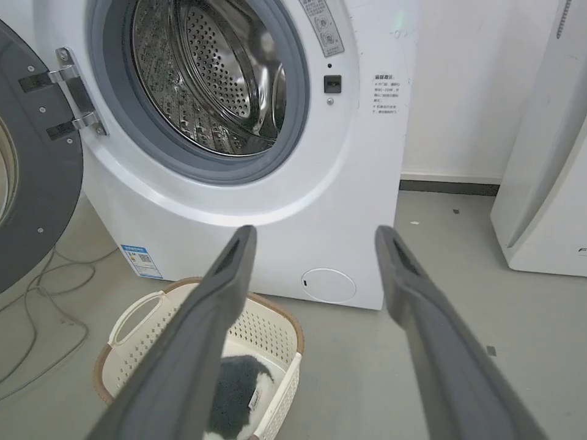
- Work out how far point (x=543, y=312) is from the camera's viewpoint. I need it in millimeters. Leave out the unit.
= 601
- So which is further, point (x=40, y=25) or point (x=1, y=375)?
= point (x=1, y=375)
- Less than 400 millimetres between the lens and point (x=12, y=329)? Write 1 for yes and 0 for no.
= 0
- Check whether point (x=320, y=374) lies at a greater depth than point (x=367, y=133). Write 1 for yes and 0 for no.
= 1
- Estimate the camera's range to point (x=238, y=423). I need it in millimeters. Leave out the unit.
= 412
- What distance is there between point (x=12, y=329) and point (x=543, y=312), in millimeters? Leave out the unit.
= 1224
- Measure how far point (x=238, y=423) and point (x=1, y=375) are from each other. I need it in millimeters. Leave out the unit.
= 596
